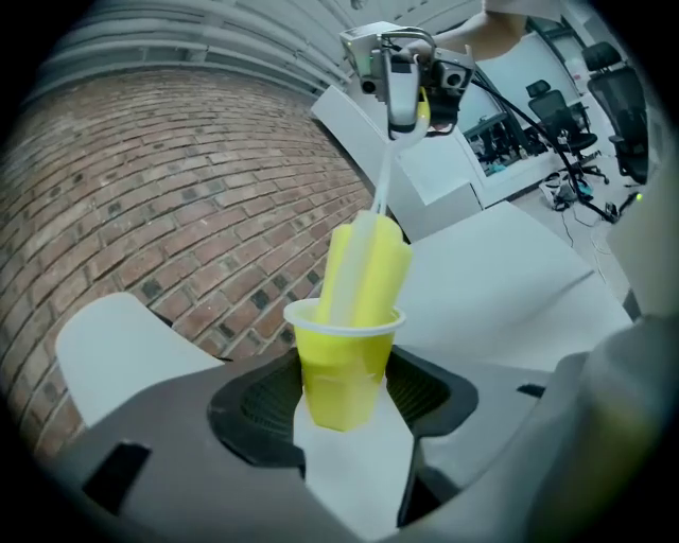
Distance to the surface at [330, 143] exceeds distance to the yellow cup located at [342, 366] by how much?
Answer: About 39.1 inches.
